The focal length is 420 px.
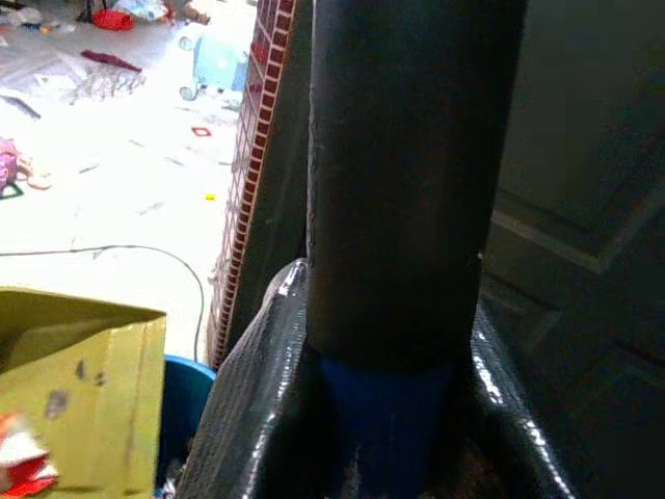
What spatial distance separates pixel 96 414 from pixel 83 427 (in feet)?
0.063

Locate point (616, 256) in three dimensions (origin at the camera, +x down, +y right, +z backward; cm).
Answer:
(1.3, 32.2, -47.9)

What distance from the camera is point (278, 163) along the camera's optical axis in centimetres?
60.4

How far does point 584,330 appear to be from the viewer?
1.770 feet

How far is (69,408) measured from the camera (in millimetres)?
553

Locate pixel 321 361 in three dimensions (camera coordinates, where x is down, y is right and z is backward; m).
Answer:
(0.017, -0.002, -0.061)

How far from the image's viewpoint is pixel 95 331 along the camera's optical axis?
62.1 cm

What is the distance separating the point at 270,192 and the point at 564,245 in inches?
15.75

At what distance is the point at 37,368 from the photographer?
579 millimetres

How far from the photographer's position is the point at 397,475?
0.064m

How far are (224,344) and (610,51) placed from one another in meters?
0.775

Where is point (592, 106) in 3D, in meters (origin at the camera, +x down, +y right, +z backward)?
(-0.139, 0.262, -0.425)

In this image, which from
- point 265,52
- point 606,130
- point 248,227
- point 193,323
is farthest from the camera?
point 193,323

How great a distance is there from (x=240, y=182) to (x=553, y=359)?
52.3cm

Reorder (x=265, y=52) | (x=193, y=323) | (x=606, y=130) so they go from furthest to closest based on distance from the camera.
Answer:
(x=193, y=323), (x=265, y=52), (x=606, y=130)

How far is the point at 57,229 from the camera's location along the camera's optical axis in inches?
46.41

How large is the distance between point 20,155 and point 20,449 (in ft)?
3.588

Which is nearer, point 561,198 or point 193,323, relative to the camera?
point 561,198

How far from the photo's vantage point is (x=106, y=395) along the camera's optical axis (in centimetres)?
56.8

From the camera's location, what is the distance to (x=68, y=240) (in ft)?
3.799

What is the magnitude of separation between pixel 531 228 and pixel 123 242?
108.7 centimetres

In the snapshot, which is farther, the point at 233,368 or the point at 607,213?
the point at 607,213

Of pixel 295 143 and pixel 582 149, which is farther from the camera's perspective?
pixel 295 143
